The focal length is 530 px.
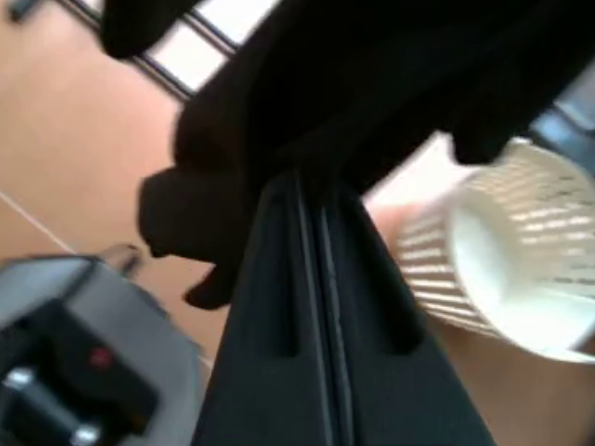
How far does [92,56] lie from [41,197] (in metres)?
0.345

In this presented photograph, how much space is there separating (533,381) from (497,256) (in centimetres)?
32.4

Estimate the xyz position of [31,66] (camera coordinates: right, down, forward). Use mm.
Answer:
(-590, -348, 1135)

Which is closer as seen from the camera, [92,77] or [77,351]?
[77,351]

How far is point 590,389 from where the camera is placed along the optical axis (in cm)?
138.9

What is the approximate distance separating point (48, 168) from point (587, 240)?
1150mm

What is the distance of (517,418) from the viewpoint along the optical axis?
4.330 ft

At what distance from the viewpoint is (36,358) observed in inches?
34.07

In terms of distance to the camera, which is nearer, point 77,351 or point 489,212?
point 77,351

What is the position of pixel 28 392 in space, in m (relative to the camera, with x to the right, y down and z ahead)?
(-0.444, 0.280, 0.852)

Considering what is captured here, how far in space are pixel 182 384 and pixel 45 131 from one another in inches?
24.71

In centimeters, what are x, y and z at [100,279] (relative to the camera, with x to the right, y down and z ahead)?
(-33.2, 9.6, 88.1)

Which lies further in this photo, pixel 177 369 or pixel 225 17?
pixel 225 17

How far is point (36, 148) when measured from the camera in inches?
43.52

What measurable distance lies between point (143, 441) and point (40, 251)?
45.7 cm

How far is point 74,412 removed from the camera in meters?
0.868

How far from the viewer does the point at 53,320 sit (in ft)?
2.761

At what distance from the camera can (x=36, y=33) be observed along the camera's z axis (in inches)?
45.31

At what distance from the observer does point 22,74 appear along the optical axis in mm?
1124

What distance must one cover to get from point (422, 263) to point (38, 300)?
741 millimetres

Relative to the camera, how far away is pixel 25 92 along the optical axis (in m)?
1.120
